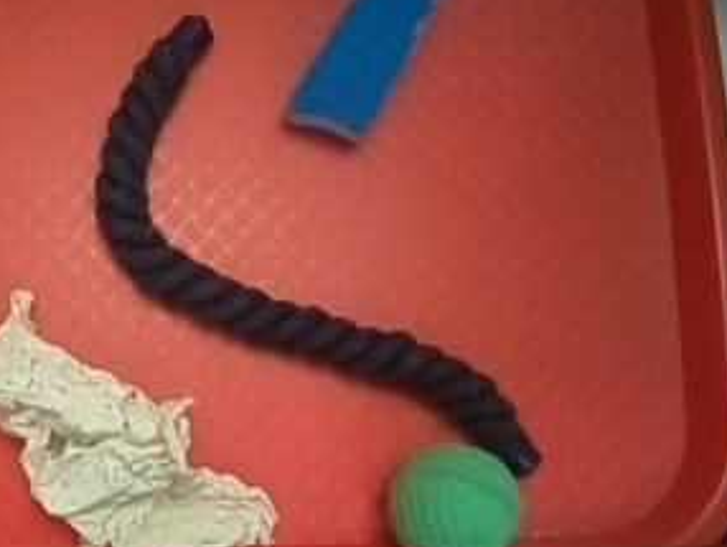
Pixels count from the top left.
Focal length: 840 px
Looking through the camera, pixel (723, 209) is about 0.33 m away.
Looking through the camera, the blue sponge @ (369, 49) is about 0.30 m away.
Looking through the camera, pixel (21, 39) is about 0.29 m away.
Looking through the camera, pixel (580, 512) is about 0.31 m away.
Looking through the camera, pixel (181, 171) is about 0.29 m away.
